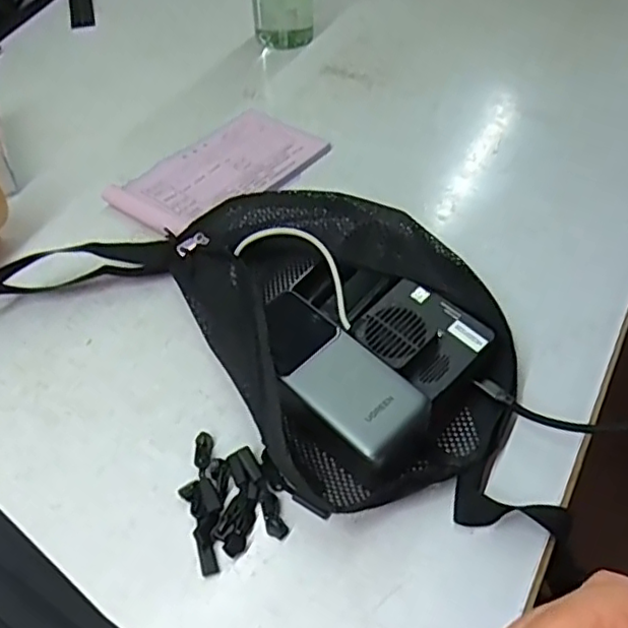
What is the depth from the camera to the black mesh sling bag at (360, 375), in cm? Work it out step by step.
Opposite edges: (258, 194), (418, 490)
Real span parallel to the image plane ≈ 23.9 cm
Span in the image = √((418 - 258)² + (490 - 194)²) = 336 px
Focal length ≈ 640 px
Depth = focal length × real span / span in the image = 640 × 23.9 / 336 = 45.5 cm
